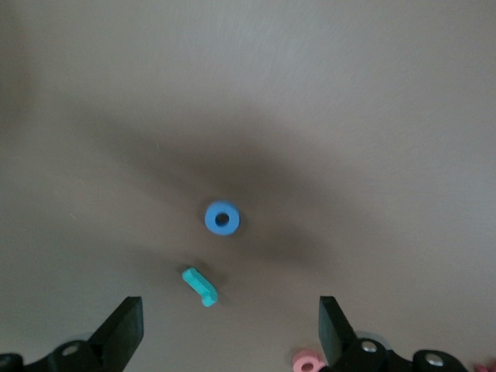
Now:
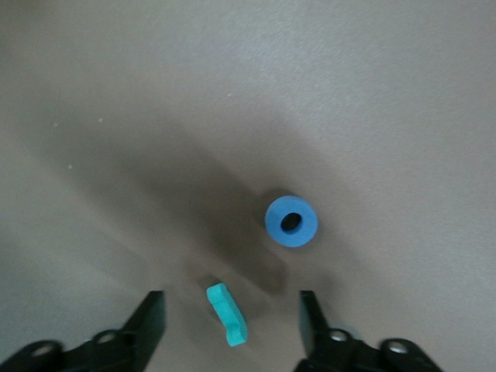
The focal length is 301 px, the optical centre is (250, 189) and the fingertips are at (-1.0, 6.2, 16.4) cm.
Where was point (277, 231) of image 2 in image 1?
[213, 227]
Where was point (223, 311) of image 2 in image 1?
[196, 286]
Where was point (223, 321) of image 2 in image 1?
[197, 292]
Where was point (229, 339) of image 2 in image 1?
[204, 302]
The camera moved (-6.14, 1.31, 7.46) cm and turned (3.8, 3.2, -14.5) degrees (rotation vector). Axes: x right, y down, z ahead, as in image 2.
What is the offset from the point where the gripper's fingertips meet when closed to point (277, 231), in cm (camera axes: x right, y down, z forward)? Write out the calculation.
Same point in image 1: (213, 227)
Lens distortion: small
Corrected for the turn = (213, 227) rotated by (-3.8, -3.2, 14.5) degrees = (184, 235)
Parallax in x = 184 - 277 = -93 px
Pixels from centre = 184 - 250 = -66 px
Depth = (focal length * move right - pixels from centre * move ahead) / parallax = (301 * (-6.14) - (-66) * 7.46) / (-93) = (-1848.14 - (-492.36)) / (-93) = -1355.78 / (-93) = 14.6 cm
Right of the camera = (x - centre x) * depth / focal length = (277 - 250) * 14.6 / 301 = 1.3 cm
Down from the camera = (y - centre y) * depth / focal length = (231 - 189) * 14.6 / 301 = 2.0 cm
From the fingertips = (right, down, depth) - fingertips = (1.3, 2.0, 14.6) - (-1.0, 6.2, 16.4) = (2.3, -4.2, -1.8) cm
Between the fingers? no
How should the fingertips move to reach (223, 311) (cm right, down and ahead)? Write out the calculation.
Same point in image 1: (196, 286)
Lens distortion: small
Corrected for the turn = (196, 286) rotated by (-3.8, -3.2, 14.5) degrees = (151, 290)
Parallax in x = 151 - 223 = -72 px
Pixels from centre = 151 - 250 = -99 px
Depth = (focal length * move right - pixels from centre * move ahead) / parallax = (301 * (-6.14) - (-99) * 7.46) / (-72) = (-1848.14 - (-738.54)) / (-72) = -1109.6 / (-72) = 15.4 cm
Right of the camera = (x - centre x) * depth / focal length = (223 - 250) * 15.4 / 301 = -1.4 cm
Down from the camera = (y - centre y) * depth / focal length = (311 - 189) * 15.4 / 301 = 6.2 cm
From the fingertips = (right, down, depth) - fingertips = (-1.4, 6.2, 15.4) - (-1.0, 6.2, 16.4) = (-0.4, 0.0, -1.0) cm
Between the fingers? yes
